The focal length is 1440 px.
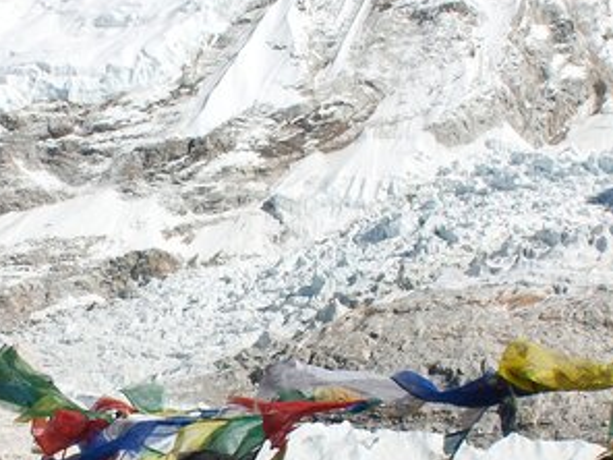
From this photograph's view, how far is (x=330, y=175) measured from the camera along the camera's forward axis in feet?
130

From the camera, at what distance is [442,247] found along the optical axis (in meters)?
28.4

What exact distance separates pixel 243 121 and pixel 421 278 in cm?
1702

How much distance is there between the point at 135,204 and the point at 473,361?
21.0m

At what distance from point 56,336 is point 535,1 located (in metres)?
25.6

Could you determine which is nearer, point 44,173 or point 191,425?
point 191,425

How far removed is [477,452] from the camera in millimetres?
10812

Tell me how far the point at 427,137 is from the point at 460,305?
18.6 m

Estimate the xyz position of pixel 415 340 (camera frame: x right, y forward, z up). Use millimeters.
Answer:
(1576, 20920, -1611)

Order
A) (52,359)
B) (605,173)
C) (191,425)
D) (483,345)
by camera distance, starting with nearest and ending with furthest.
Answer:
(191,425)
(483,345)
(52,359)
(605,173)

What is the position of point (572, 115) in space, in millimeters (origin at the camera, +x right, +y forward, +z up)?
(8270, 45054, 3573)

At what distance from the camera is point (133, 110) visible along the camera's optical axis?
43.3 metres

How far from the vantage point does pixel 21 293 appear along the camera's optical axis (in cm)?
3365

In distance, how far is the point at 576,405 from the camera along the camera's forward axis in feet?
42.4

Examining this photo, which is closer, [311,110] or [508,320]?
[508,320]

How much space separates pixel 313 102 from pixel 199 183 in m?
4.88

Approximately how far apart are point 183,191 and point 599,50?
51.9ft

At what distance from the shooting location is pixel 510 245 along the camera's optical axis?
1050 inches

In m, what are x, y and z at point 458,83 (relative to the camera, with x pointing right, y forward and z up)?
(4.56, 43.37, 4.38)

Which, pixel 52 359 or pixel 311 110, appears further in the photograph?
pixel 311 110

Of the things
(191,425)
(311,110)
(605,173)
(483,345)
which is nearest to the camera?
(191,425)

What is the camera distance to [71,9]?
164 feet

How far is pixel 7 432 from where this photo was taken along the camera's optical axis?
33.0 ft
